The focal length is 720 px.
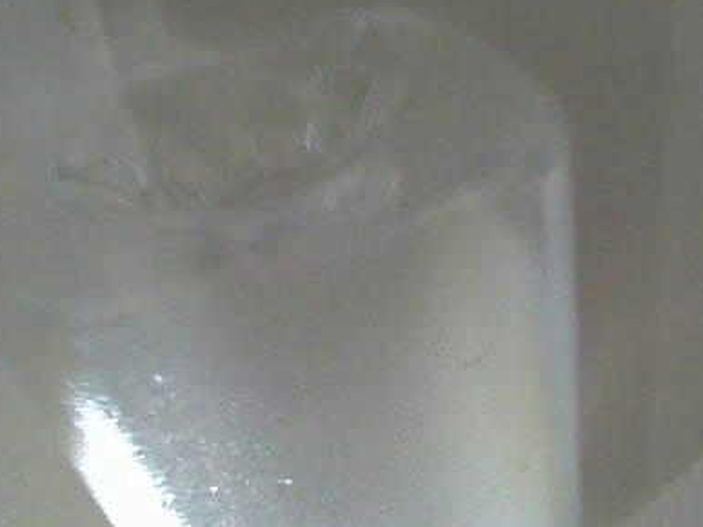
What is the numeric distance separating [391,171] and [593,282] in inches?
2.08

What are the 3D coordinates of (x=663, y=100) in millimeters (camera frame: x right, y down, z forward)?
(55, -28, 129)

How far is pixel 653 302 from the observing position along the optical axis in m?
0.154

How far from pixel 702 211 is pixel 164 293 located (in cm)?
10.5

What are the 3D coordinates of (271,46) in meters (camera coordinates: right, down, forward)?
(-0.012, -0.031, 0.105)

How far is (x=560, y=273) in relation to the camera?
0.141m

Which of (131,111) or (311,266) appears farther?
(311,266)

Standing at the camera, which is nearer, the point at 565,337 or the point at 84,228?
the point at 84,228

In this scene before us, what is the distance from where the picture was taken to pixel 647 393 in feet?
0.555

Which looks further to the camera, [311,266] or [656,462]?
[656,462]

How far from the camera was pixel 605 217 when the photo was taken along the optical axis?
138mm

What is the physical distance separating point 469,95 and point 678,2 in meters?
0.037

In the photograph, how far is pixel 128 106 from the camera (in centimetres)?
10.3

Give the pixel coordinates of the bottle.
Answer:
(338, 475)

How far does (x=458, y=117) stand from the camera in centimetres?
12.0

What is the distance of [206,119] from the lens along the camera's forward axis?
108 mm

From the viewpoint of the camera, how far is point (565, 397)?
159mm

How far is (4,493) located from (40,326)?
0.039m
